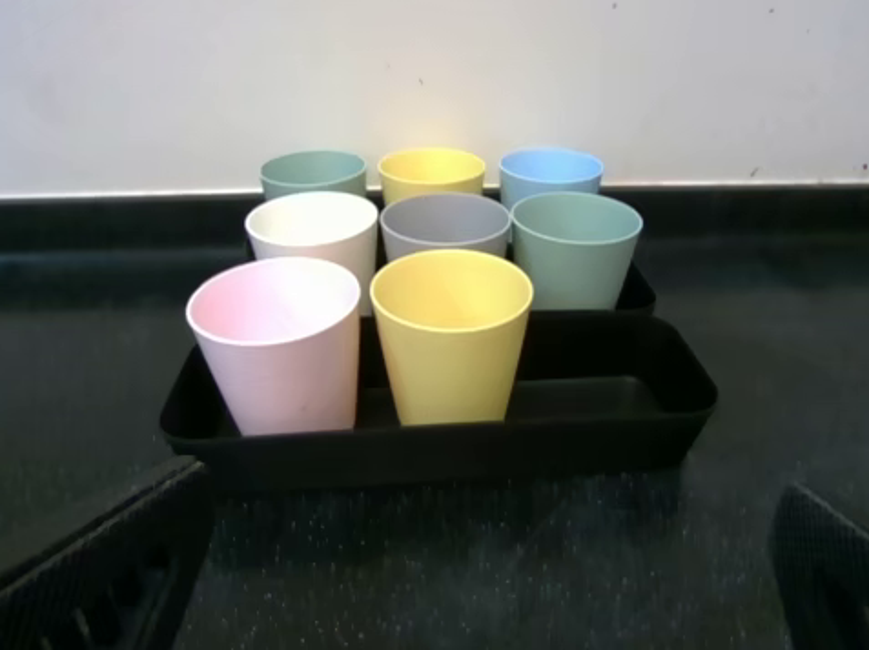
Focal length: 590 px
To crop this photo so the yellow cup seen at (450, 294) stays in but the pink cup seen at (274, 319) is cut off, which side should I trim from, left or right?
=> left
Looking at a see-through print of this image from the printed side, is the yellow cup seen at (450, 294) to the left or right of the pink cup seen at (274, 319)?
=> right
